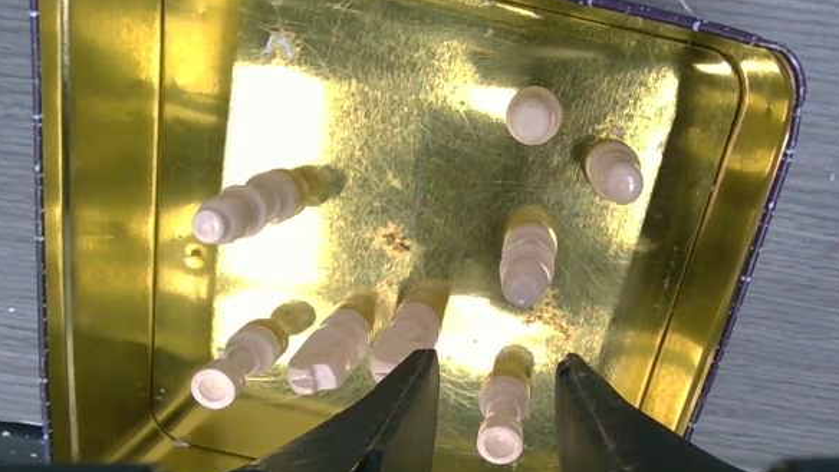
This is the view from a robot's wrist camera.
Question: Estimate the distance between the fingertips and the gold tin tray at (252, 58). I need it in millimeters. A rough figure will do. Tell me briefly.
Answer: Approximately 118 mm.

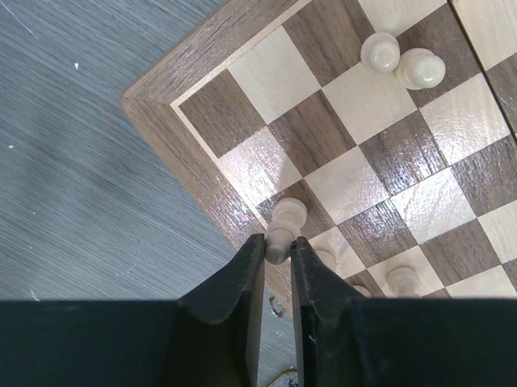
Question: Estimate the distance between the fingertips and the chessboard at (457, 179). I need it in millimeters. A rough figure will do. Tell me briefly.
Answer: Approximately 88 mm.

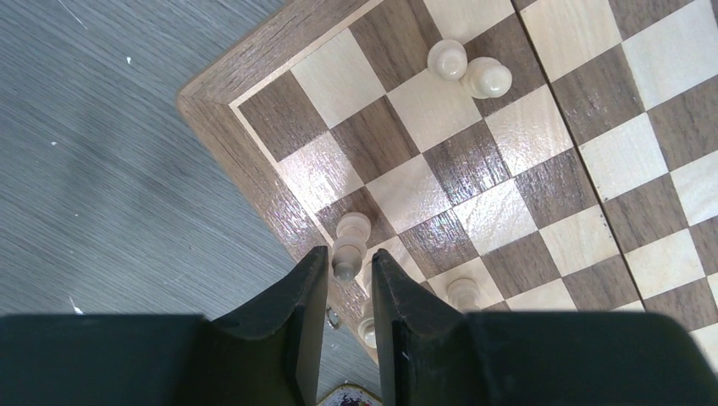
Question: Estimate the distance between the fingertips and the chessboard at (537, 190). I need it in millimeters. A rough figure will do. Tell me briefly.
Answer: Approximately 92 mm.

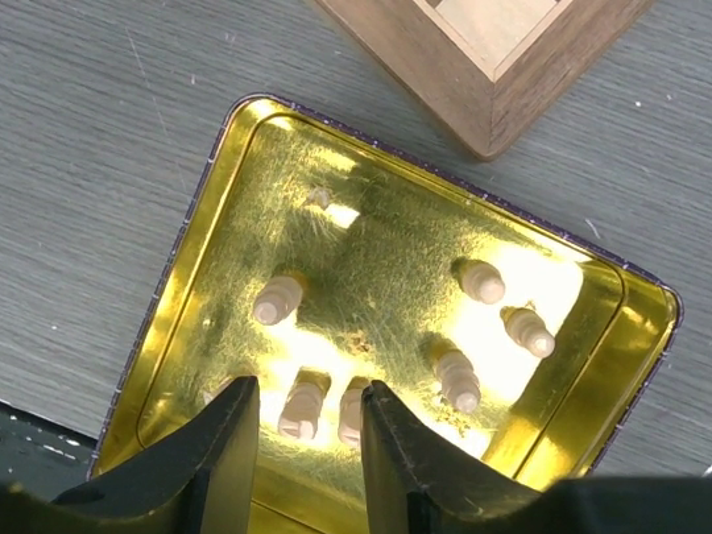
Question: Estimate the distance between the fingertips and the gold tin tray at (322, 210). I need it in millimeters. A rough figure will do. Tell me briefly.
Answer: Approximately 115 mm.

